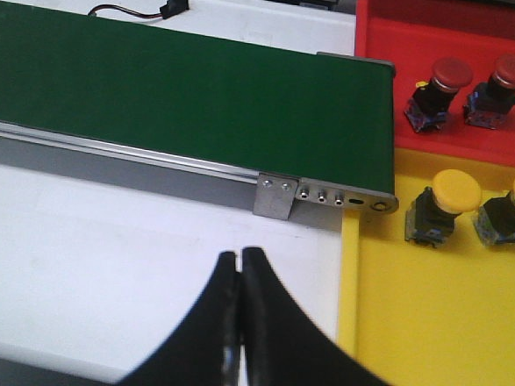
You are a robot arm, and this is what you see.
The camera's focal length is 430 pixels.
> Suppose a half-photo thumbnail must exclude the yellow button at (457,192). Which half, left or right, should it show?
left
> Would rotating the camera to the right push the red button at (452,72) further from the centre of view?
no
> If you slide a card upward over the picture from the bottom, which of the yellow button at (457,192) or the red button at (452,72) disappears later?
the red button
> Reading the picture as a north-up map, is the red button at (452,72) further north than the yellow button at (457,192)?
yes
